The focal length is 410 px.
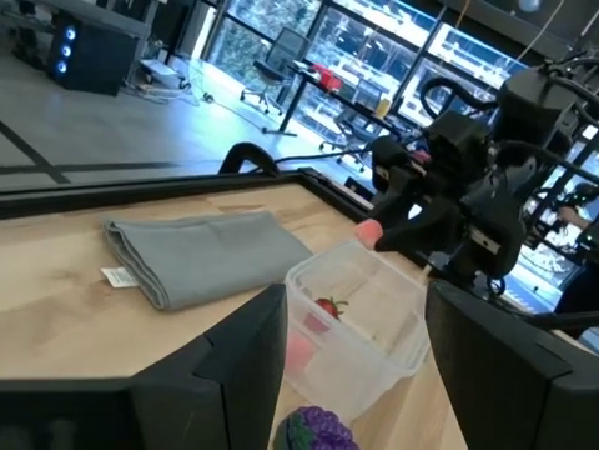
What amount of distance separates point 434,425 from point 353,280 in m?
0.17

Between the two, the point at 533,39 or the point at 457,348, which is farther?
the point at 533,39

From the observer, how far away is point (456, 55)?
358.9 cm

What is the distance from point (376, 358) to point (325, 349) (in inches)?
1.58

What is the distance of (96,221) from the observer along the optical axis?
40.1 centimetres

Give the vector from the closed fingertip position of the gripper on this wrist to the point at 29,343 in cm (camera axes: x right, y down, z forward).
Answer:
(-18.7, 5.5, 15.3)

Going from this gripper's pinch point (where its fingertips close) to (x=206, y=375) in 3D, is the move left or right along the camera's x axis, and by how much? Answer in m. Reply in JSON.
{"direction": "left", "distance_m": 0.029}

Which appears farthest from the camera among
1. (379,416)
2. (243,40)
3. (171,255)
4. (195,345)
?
(243,40)

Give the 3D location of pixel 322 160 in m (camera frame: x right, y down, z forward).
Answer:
(0.196, -0.536, 3.381)

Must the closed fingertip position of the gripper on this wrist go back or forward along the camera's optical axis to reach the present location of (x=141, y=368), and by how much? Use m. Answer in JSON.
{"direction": "forward", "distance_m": 0.177}

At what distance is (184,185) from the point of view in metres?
0.53

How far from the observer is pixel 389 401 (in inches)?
14.81

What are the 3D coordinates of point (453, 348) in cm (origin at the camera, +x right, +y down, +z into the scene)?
(3.3, 2.7, 8.5)

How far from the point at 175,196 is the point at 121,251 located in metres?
0.17

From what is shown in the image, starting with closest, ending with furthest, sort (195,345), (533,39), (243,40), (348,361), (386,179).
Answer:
1. (195,345)
2. (348,361)
3. (386,179)
4. (533,39)
5. (243,40)

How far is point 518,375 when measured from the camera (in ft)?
0.20

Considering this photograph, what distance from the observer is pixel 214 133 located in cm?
364.6

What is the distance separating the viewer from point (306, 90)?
400.7 cm

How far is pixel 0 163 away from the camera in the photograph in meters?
1.86

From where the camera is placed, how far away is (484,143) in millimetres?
341

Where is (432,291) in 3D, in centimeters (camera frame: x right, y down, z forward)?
(3.3, 1.7, 10.0)

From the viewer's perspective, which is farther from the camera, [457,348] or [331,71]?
[331,71]

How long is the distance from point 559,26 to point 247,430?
4.38 m

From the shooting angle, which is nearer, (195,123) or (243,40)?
(195,123)

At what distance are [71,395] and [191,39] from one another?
4749 mm

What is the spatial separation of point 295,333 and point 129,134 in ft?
9.16

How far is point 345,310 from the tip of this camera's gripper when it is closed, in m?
0.37
